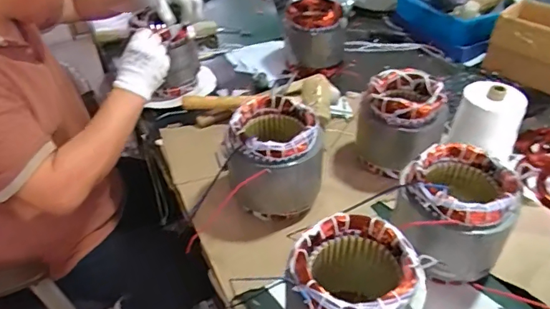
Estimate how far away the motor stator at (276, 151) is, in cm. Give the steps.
Edges: (265, 95), (265, 219)
Physical size ≈ 20.7 cm
Apparent size = 219 - 95 = 124 px
Focal length ≈ 460 px
Depth = focal length · physical size / apparent size = 460 · 20.7 / 124 = 76.8 cm
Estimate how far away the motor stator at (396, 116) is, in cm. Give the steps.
Edges: (396, 68), (396, 178)
Physical size ≈ 20.6 cm
Apparent size = 178 - 68 = 110 px
Depth = focal length · physical size / apparent size = 460 · 20.6 / 110 = 86.1 cm
